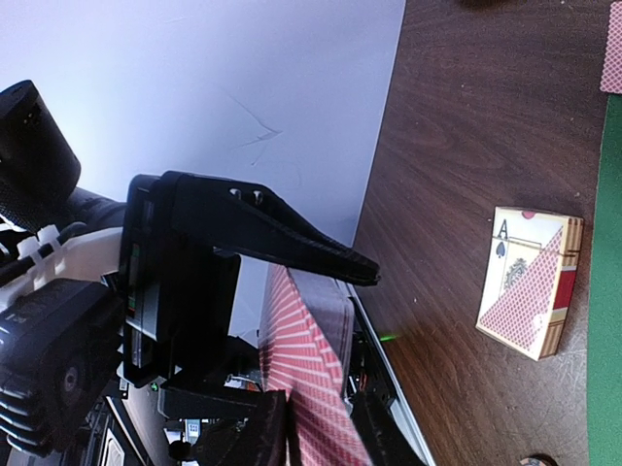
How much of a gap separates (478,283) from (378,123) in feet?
1.07

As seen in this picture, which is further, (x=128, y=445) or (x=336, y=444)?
(x=128, y=445)

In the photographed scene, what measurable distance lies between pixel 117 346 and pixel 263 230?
0.07m

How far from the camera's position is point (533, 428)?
0.17 m

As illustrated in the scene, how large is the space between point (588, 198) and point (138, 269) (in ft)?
0.79

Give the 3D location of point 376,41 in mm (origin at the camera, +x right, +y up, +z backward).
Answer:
(90, 282, -430)

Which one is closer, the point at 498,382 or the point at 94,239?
the point at 94,239

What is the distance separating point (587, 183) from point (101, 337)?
0.812 feet

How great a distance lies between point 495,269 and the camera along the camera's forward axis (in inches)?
8.23

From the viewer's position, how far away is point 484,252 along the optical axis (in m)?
0.25

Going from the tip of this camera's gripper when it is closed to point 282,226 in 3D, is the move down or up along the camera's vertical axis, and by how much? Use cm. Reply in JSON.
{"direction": "up", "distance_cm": 5.6}

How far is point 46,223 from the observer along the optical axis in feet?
0.43

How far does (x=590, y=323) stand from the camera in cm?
14.2

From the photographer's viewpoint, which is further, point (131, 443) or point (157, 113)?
point (131, 443)

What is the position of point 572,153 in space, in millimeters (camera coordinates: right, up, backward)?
(164, 49, -163)

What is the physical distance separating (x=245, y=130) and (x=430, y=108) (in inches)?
10.99

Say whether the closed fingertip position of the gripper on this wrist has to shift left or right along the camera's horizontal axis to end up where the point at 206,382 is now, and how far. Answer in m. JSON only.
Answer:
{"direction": "left", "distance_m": 0.051}

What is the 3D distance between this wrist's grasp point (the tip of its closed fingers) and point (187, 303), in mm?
79

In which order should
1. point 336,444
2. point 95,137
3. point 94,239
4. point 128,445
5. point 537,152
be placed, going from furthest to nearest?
1. point 128,445
2. point 95,137
3. point 537,152
4. point 94,239
5. point 336,444

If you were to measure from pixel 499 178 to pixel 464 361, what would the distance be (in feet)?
0.52

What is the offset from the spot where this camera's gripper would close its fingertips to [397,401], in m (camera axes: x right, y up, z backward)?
(0.098, -0.155, -0.267)

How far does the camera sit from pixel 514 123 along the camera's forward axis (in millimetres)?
213

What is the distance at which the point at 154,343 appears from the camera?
13.6 centimetres

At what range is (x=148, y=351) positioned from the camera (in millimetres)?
134

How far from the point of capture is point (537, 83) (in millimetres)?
186

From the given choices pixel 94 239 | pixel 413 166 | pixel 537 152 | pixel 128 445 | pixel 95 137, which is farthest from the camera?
pixel 128 445

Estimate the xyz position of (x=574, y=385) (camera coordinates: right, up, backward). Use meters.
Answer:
(0.161, -0.096, -0.145)
